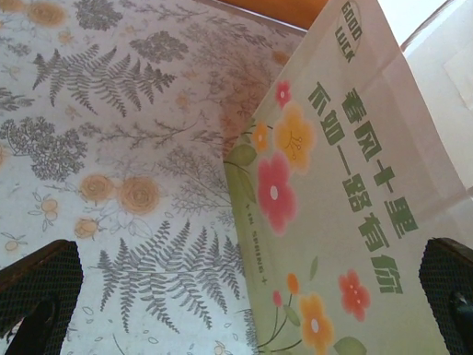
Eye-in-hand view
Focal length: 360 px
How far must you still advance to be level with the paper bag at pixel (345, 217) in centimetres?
~10.9cm.
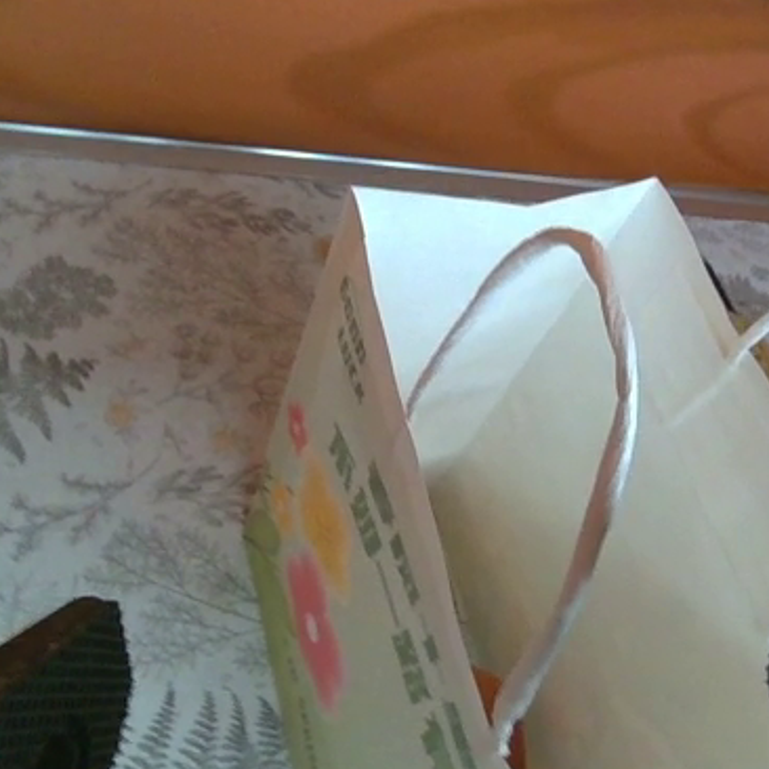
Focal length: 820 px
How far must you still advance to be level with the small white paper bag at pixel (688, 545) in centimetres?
~14.7cm.
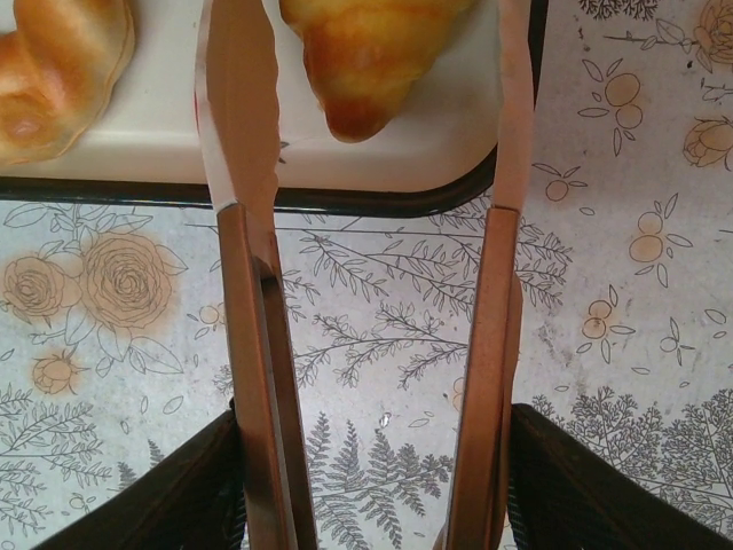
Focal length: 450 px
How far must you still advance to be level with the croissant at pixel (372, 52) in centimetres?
~7.6cm.
